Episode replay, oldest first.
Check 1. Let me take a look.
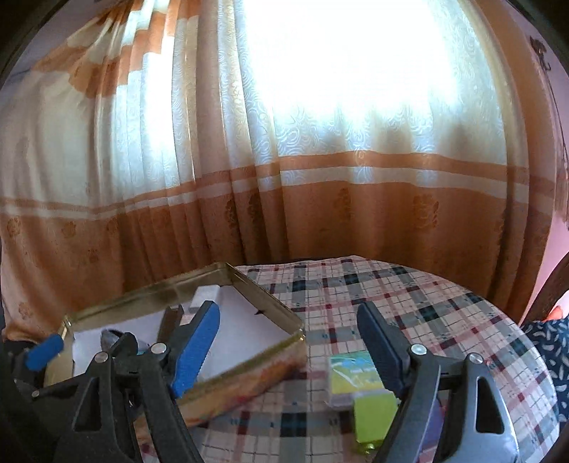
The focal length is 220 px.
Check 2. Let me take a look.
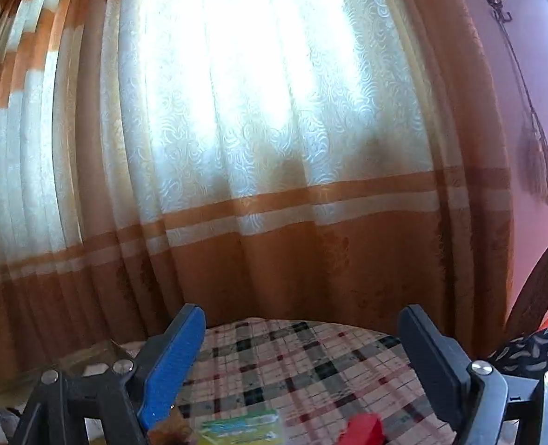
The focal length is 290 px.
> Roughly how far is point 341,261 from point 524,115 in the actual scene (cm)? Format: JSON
{"answer_cm": 55.0}
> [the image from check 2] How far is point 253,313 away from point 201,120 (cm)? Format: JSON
{"answer_cm": 40.7}
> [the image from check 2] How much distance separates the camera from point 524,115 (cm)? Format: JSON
{"answer_cm": 42.8}
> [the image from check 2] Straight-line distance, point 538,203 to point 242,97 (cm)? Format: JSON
{"answer_cm": 68.2}
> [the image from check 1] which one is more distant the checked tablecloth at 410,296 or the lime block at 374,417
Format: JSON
{"answer": "checked tablecloth"}
